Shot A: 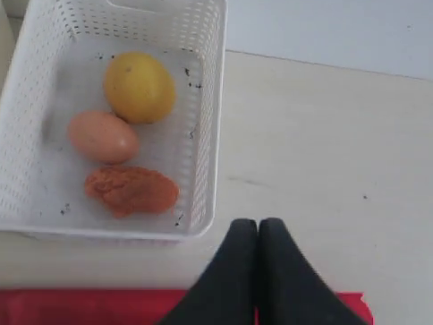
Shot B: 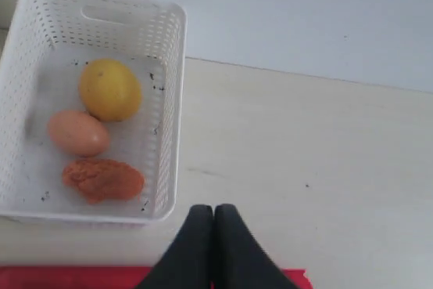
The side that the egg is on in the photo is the left.
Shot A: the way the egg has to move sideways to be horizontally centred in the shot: right.
